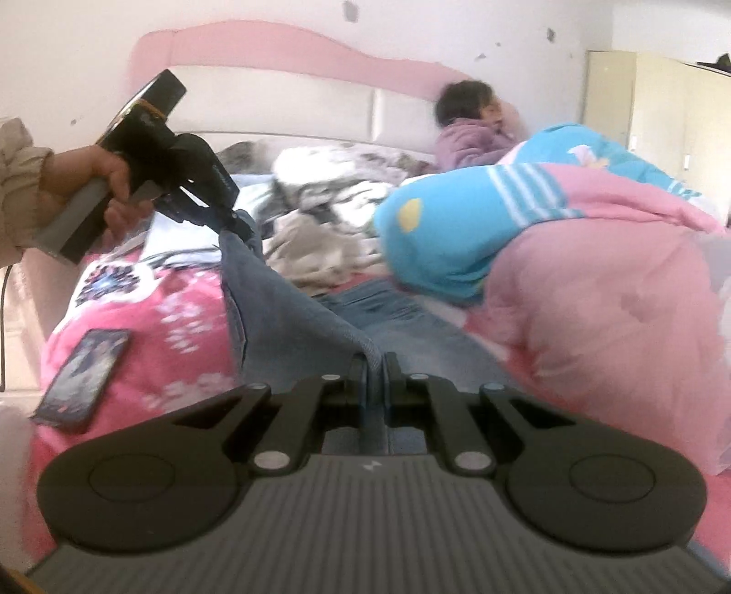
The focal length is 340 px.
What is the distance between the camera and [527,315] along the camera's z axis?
15.11 inches

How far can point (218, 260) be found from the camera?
50.6 centimetres

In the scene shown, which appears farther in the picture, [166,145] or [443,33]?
[443,33]

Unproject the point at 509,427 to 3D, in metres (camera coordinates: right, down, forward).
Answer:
(0.030, 0.032, 0.065)

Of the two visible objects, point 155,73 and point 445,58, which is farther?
point 445,58

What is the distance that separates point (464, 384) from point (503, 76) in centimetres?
148.6

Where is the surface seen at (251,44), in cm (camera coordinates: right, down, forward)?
(-33.6, -66.7, 74.3)

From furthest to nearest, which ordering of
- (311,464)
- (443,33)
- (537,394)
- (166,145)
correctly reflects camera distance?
1. (443,33)
2. (537,394)
3. (166,145)
4. (311,464)

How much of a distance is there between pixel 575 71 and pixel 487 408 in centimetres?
229.6

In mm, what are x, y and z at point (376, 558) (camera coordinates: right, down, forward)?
(1, 37, 35)

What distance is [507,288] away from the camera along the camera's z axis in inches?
16.56

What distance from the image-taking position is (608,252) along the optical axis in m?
0.30

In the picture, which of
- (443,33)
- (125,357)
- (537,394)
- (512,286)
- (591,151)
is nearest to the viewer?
(125,357)

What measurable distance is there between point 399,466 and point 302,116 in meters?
0.99

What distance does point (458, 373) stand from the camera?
0.36 m

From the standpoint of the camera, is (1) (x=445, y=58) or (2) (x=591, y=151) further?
(1) (x=445, y=58)

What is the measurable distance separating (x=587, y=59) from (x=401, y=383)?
2.44 m

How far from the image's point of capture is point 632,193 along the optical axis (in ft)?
1.08

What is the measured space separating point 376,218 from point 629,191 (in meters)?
0.46

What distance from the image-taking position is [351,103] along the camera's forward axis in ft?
3.09

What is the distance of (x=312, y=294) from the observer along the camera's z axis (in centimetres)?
50.8

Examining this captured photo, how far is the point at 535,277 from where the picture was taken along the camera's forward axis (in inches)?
14.18

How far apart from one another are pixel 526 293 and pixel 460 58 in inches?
47.21
